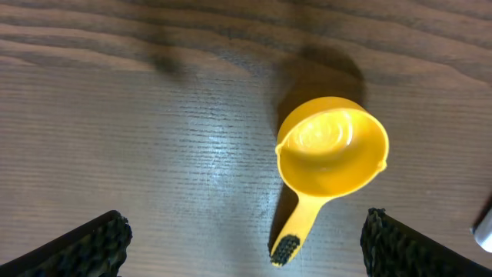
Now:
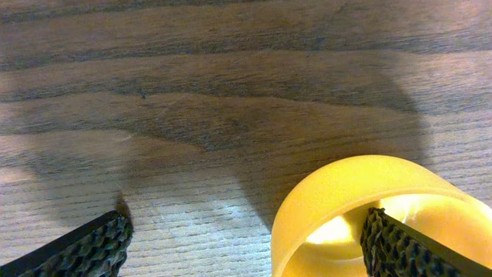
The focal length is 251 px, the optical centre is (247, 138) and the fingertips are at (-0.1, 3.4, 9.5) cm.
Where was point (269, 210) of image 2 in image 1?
[277, 120]
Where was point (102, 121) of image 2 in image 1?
[205, 47]
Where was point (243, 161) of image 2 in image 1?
[271, 86]
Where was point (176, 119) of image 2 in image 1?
[243, 54]
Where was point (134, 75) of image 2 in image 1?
[230, 25]
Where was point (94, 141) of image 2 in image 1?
[196, 56]
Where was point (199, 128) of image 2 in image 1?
[253, 62]
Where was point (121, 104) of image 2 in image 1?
[217, 39]
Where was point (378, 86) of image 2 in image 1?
[347, 61]
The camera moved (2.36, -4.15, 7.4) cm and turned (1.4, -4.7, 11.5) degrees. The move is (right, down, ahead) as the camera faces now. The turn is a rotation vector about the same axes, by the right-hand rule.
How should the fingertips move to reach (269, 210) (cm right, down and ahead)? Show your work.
Same point in image 1: (277, 120)
Lens distortion: small
With the camera's turn undone = (277, 120) rotated by (-1.4, 4.7, -11.5) degrees = (294, 118)
Disparity in y = 118 - 210 = -92 px
Pixels from centre = 118 - 138 = -20 px
Depth = (focal length * move down - pixels from centre * move ahead) / disparity = (251 * (-4.15) - (-20) * 7.4) / (-92) = (-1041.65 - (-148)) / (-92) = -893.65 / (-92) = 9.7 cm
Right of the camera = (x - centre x) * depth / focal length = (269 - 247) * 9.7 / 251 = 0.9 cm
Down from the camera = (y - centre y) * depth / focal length = (210 - 138) * 9.7 / 251 = 2.8 cm
From the fingertips = (right, down, depth) - fingertips = (0.9, 2.8, 9.7) - (-0.1, 3.4, 9.5) = (1.0, -0.6, 0.2) cm
Between the fingers? yes
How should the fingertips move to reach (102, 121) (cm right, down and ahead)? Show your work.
Same point in image 1: (205, 47)
Lens distortion: small
With the camera's turn undone = (205, 47) rotated by (-1.4, 4.7, -11.5) degrees = (210, 63)
Disparity in x = 210 - 102 = 108 px
Pixels from centre = 210 - 247 = -37 px
Depth = (focal length * move right - pixels from centre * move ahead) / disparity = (251 * 2.36 - (-37) * 7.4) / 108 = (592.36 - (-273.8)) / 108 = 866.16 / 108 = 8.0 cm
Right of the camera = (x - centre x) * depth / focal length = (102 - 247) * 8.0 / 251 = -4.6 cm
Down from the camera = (y - centre y) * depth / focal length = (121 - 138) * 8.0 / 251 = -0.5 cm
From the fingertips = (right, down, depth) - fingertips = (-4.6, -0.5, 8.0) - (-0.1, 3.4, 9.5) = (-4.5, -3.9, -1.5) cm
Between the fingers? no
